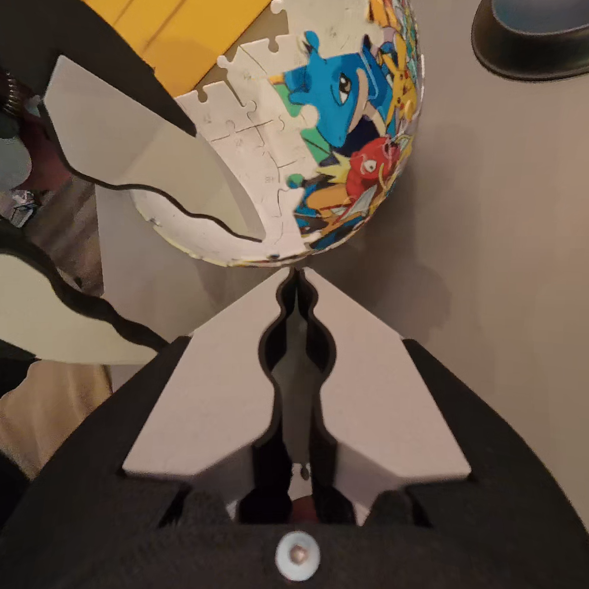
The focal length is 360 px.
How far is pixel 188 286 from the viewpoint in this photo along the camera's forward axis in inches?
10.16

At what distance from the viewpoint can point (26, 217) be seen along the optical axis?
291.7 cm

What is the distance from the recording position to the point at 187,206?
0.131 metres

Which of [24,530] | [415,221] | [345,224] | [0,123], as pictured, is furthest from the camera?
[415,221]

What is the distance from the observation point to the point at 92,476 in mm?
62

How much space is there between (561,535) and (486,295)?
101mm

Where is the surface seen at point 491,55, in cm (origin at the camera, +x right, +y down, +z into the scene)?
(9.1, -10.9, 17.1)

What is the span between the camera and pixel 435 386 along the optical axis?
0.081 meters

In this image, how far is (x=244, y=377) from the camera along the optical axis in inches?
3.24

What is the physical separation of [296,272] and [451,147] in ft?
0.343

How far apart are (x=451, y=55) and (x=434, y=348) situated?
15.2 centimetres

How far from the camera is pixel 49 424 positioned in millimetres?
306

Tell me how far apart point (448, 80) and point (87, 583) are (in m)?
0.226

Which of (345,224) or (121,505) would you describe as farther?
(345,224)

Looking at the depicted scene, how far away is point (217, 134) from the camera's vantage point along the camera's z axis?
0.203m

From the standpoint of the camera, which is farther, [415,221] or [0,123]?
[415,221]

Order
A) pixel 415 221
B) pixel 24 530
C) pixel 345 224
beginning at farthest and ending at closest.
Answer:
1. pixel 415 221
2. pixel 345 224
3. pixel 24 530

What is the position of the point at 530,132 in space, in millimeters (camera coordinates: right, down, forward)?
(98, -67, 153)

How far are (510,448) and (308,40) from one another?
0.425ft

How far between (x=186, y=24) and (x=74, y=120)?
10.56 inches

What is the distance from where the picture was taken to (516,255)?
14.1cm

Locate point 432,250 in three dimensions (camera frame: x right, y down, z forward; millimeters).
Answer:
(61, -19, 161)
